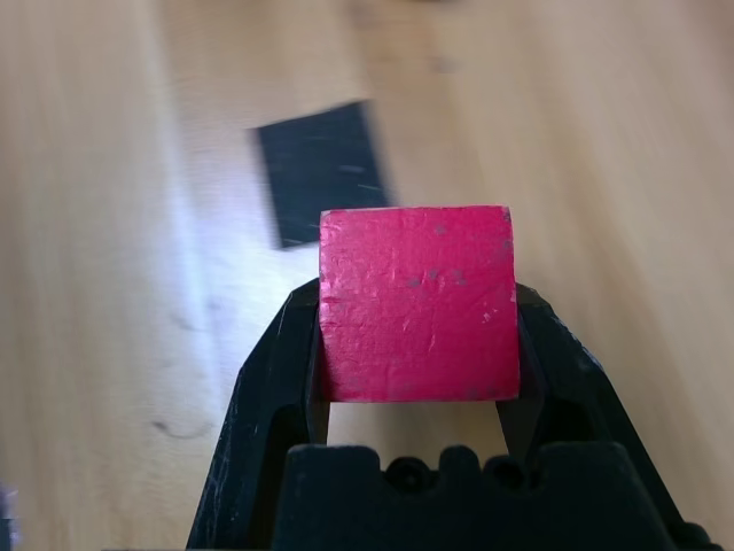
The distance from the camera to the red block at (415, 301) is nine centimetres.
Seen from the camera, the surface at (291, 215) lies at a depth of seventeen centimetres.
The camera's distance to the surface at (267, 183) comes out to eighteen centimetres.
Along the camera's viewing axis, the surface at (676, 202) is sixteen centimetres out.
